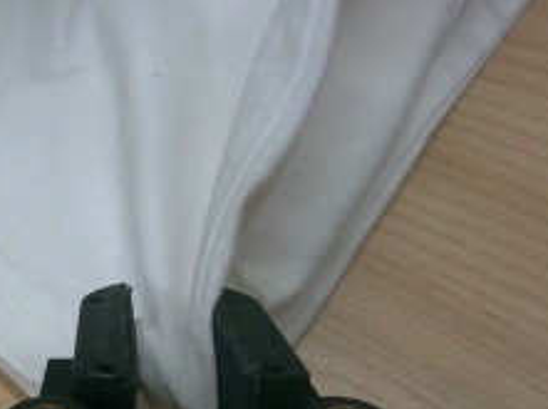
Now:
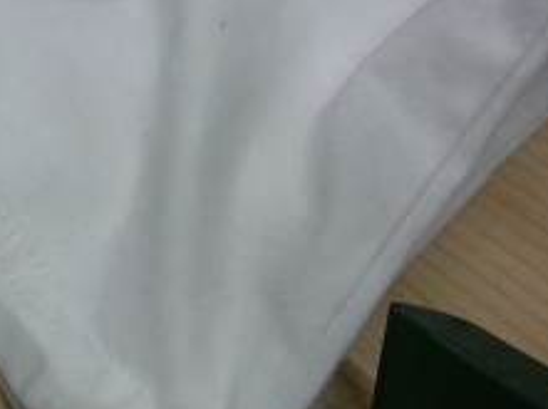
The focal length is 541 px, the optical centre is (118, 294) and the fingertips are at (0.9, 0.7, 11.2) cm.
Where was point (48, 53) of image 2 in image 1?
[30, 131]
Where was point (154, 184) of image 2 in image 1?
[136, 218]
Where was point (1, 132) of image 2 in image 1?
[7, 205]
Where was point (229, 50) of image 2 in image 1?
[166, 93]
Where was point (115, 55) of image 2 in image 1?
[83, 119]
